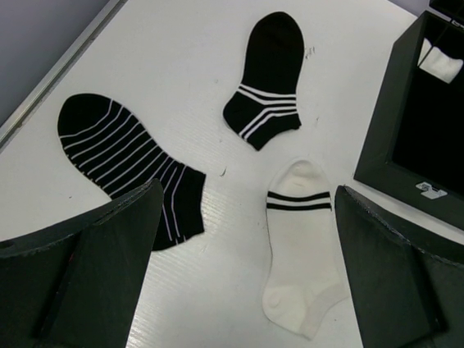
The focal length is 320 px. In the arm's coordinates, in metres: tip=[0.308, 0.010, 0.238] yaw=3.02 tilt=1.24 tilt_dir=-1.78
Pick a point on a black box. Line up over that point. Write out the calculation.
Black box: at (443, 151)
Where the gripper would land: (208, 236)
Gap right in the image ~ 0.294 m
Gap up in the image ~ 0.111 m
Image right, in the arm's axes = (cos(yaw), sin(yaw)) = (cos(3.02), sin(3.02)) = (-0.993, 0.121)
Image up, in the arm's axes = (-sin(yaw), cos(yaw)) = (-0.121, -0.993)
Move = gap right * image right + gap up * image up = 0.294 * (-0.993, 0.121) + 0.111 * (-0.121, -0.993) = (-0.305, -0.075) m
New position = tip + move = (0.308, 0.010) + (-0.305, -0.075) = (0.003, -0.065) m
Length of the move = sqrt((-0.305)**2 + (-0.075)**2) = 0.314 m
Lined up before moving (within 0.02 m)? 0.314 >= 0.02, so no
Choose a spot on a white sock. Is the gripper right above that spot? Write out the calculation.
White sock: at (438, 64)
Where the gripper would land: (208, 236)
Gap right in the image ~ 0.301 m
Gap up in the image ~ 0.238 m
Image right, in the arm's axes = (cos(yaw), sin(yaw)) = (cos(3.02), sin(3.02)) = (-0.993, 0.121)
Image up, in the arm's axes = (-sin(yaw), cos(yaw)) = (-0.121, -0.993)
Move = gap right * image right + gap up * image up = 0.301 * (-0.993, 0.121) + 0.238 * (-0.121, -0.993) = (-0.328, -0.200) m
New position = tip + move = (0.308, 0.010) + (-0.328, -0.200) = (-0.020, -0.190) m
Length of the move = sqrt((-0.328)**2 + (-0.200)**2) = 0.384 m
Lined up (within 0.02 m)? 0.384 >= 0.02, so no
